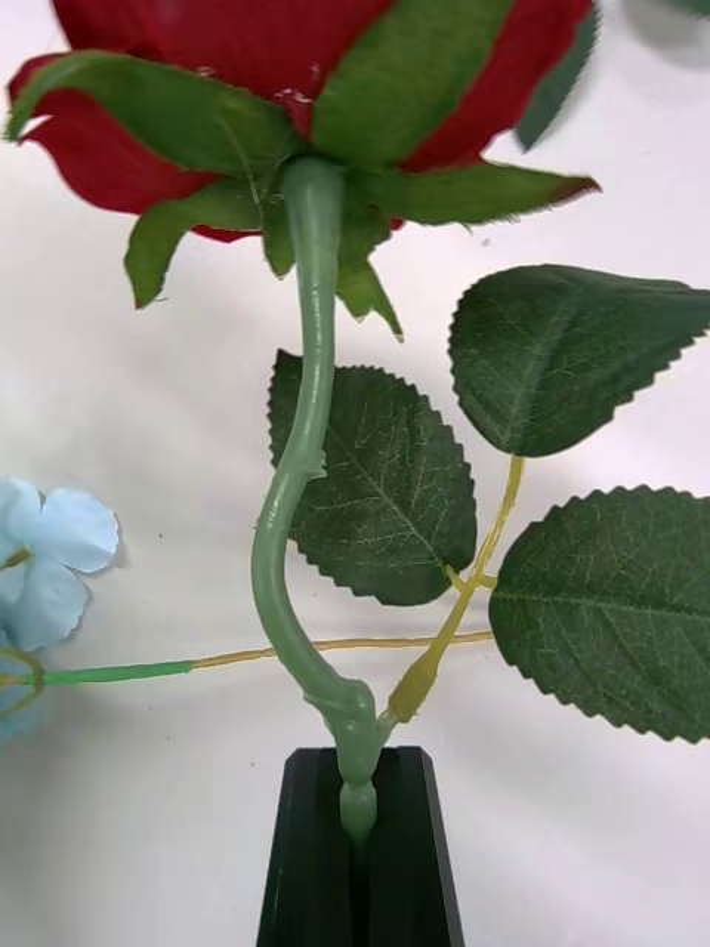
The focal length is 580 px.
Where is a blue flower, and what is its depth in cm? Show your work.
Location: (37, 594)
Opposite edges: (59, 489), (59, 641)
Size in pixels = 641 - 489 = 152 px
Real size ~ 5.8 cm
Distance from the camera = focal length * real size / size in pixels = 580 * 5.8 / 152 = 22.1 cm
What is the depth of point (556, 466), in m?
0.209
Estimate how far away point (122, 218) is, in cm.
22.3
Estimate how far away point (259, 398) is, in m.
0.218
